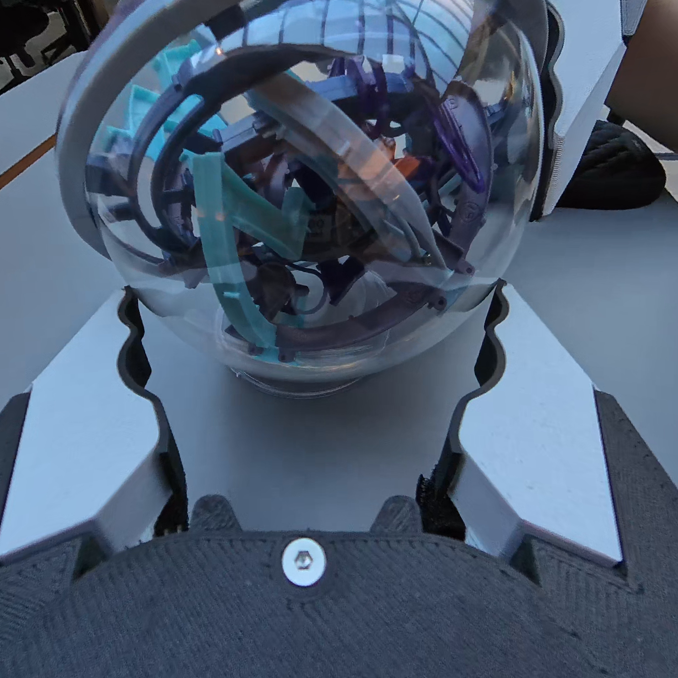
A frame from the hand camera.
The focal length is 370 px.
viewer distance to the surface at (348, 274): 10.2 cm
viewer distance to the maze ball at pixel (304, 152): 7.9 cm
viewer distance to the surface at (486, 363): 10.3 cm
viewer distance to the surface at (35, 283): 24.4 cm
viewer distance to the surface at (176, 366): 20.6 cm
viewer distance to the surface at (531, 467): 7.1 cm
